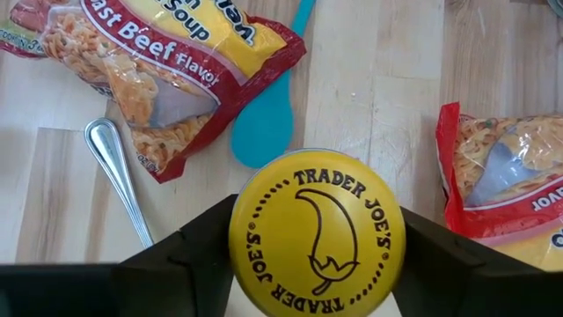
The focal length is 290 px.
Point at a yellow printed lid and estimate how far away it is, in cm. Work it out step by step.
Position in the image: (318, 228)
Edges: (229, 233), (404, 232)
Size in the image = √((404 − 229)² + (233 − 232)²) = 175 px
True size ≈ 4.7 cm
Distance from the camera = focal length × true size ÷ size in the image = 290 × 4.7 ÷ 175 = 7.8 cm
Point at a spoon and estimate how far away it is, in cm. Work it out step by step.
Position in the image: (100, 132)
Edges: (94, 121), (149, 231)
Size in the image = √((149 − 94)² + (231 − 121)²) = 123 px
True size ≈ 8.2 cm
Distance from the camera = focal length × true size ÷ size in the image = 290 × 8.2 ÷ 123 = 19.3 cm
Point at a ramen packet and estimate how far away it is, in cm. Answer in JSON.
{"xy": [180, 57], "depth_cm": 14.3}
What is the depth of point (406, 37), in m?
0.19
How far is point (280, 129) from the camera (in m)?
0.18
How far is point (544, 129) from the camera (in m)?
0.15
